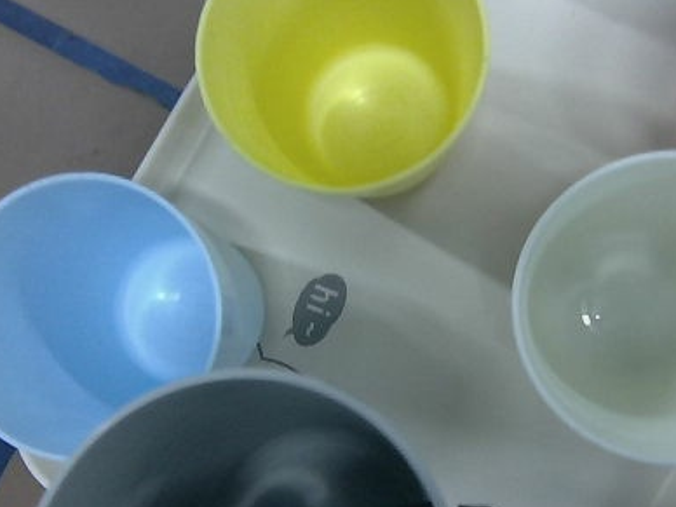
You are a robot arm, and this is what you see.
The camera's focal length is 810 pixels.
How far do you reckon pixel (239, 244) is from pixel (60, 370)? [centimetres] 7.5 cm.
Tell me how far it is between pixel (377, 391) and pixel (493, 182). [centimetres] 8.3 cm.
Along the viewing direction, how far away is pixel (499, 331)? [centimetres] 27.4 cm.
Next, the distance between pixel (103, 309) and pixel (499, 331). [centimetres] 13.7 cm.
